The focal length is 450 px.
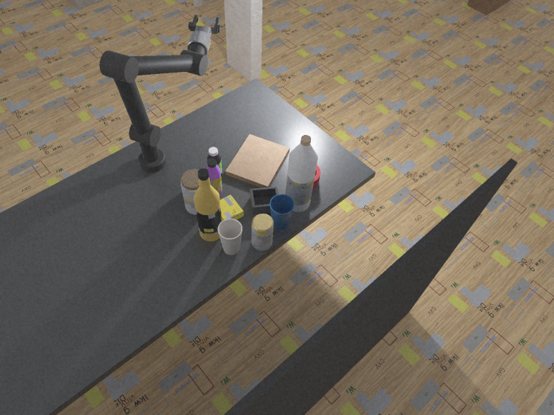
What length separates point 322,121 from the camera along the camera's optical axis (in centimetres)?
271.1

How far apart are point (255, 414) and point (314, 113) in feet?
6.90

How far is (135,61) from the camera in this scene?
4.122 feet

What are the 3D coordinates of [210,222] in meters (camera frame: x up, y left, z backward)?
(-0.045, 0.202, -1.367)

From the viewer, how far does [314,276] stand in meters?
2.11

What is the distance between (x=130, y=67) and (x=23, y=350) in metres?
0.83

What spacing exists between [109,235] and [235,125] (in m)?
0.64

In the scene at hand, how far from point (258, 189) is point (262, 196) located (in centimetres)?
4.0

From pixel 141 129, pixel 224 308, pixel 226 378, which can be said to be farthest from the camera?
pixel 224 308

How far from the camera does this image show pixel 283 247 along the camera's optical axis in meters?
2.19

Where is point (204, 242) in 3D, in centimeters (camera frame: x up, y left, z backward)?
(-11.3, 23.3, -145.3)

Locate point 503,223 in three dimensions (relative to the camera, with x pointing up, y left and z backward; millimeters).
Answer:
(-81, -1173, -2336)

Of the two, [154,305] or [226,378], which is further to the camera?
[226,378]

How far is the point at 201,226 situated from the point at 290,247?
862 mm

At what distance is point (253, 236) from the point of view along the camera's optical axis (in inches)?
54.90

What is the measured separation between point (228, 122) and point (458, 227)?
3.131ft

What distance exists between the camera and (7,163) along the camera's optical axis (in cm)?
241.7

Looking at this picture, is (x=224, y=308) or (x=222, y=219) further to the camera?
(x=224, y=308)

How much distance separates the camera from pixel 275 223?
1459 millimetres

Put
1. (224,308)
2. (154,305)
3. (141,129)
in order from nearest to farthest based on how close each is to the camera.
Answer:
1. (154,305)
2. (141,129)
3. (224,308)

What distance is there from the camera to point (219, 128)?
1.75m

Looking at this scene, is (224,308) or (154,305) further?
(224,308)

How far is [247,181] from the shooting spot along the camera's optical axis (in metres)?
1.60
